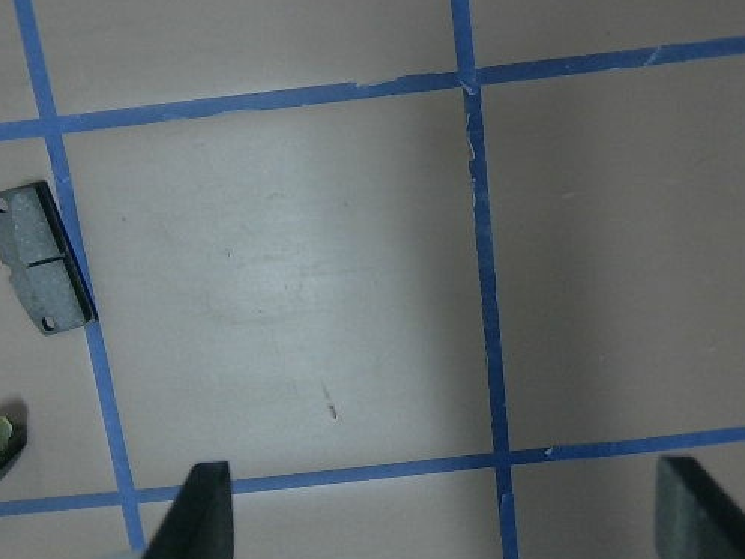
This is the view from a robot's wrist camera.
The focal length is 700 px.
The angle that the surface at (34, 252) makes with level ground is 2°.
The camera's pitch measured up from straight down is 17°.
